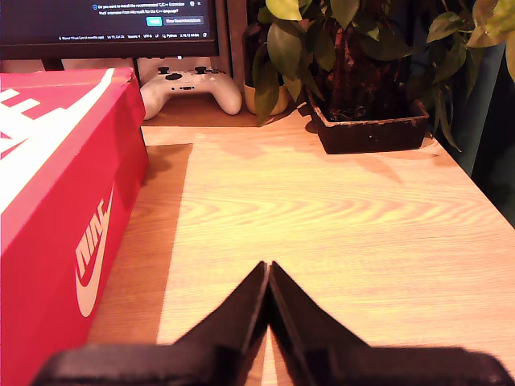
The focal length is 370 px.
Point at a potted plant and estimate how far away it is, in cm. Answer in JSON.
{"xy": [351, 44], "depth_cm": 42.6}
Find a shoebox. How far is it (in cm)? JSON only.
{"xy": [74, 160], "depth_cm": 24.1}
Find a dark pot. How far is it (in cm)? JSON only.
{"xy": [401, 133], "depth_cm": 42.8}
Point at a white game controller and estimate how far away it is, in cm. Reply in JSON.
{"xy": [203, 80], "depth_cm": 54.6}
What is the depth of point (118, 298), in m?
0.281
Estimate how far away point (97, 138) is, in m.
0.278
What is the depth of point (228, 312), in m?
0.093
